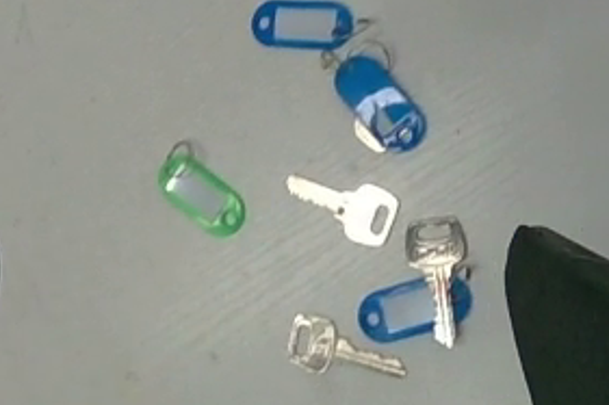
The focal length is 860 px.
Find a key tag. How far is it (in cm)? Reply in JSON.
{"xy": [191, 187], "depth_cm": 40.5}
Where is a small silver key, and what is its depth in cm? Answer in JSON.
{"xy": [317, 345], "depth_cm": 37.6}
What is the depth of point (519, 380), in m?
0.344
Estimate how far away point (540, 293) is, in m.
0.131
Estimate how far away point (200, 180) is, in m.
0.404
